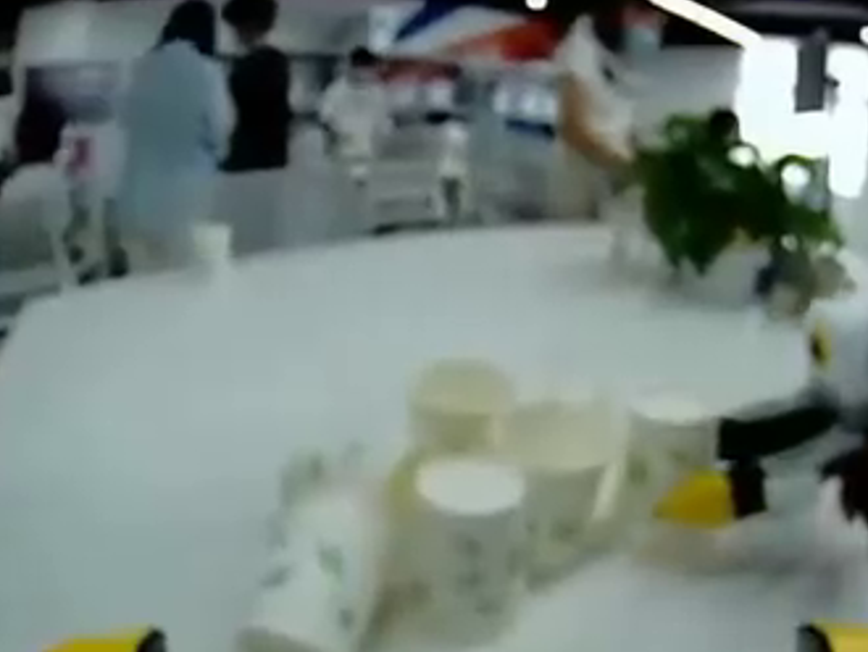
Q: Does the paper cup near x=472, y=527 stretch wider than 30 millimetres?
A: yes
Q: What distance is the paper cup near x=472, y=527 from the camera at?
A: 246 millimetres
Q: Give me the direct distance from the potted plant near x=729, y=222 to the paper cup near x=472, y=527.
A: 754 millimetres
